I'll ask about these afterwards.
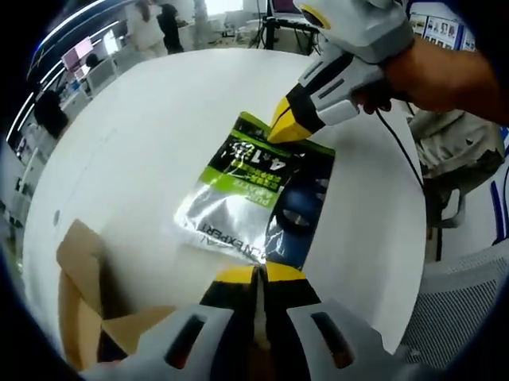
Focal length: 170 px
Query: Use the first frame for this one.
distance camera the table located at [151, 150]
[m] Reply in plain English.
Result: The distance from the camera to the table located at [151, 150] is 0.195 m.
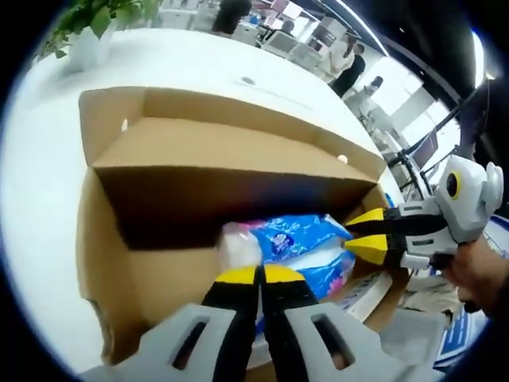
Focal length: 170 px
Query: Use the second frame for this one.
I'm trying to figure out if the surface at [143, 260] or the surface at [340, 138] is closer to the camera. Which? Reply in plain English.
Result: Weighing the surface at [143, 260] against the surface at [340, 138] for camera distance, the nearer is the surface at [143, 260].
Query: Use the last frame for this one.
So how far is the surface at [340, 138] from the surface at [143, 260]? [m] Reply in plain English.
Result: The direct distance between the surface at [340, 138] and the surface at [143, 260] works out to 0.322 m.
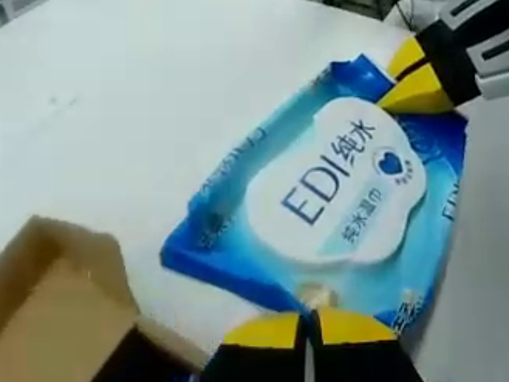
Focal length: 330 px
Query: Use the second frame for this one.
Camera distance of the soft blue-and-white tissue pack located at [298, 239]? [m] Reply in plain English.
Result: The distance between the lens and the soft blue-and-white tissue pack located at [298, 239] is 0.133 m.
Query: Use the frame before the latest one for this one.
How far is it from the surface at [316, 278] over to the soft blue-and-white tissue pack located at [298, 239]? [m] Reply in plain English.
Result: The 3D distance between the surface at [316, 278] and the soft blue-and-white tissue pack located at [298, 239] comes to 0.041 m.
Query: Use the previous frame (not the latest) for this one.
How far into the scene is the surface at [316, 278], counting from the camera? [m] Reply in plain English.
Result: The range from the camera to the surface at [316, 278] is 0.126 m.
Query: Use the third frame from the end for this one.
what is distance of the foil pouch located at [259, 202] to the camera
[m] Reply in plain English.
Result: Relative to the camera, the foil pouch located at [259, 202] sits at a depth of 0.153 m.
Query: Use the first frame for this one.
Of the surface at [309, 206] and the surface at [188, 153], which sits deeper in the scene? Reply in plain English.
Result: From the camera's viewpoint, the farther of the surface at [309, 206] and the surface at [188, 153] is the surface at [188, 153].
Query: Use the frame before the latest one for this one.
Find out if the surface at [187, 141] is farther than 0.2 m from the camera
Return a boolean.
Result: False
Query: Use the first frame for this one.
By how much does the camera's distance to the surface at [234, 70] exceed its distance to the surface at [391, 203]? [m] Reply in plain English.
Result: Compared with the surface at [391, 203], the surface at [234, 70] is farther from the lens by 0.149 m.
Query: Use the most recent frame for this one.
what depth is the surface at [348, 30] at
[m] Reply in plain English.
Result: Judging by eye, the surface at [348, 30] is 0.493 m from the camera.
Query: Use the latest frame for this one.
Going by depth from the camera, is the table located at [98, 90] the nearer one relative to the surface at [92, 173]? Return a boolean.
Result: False
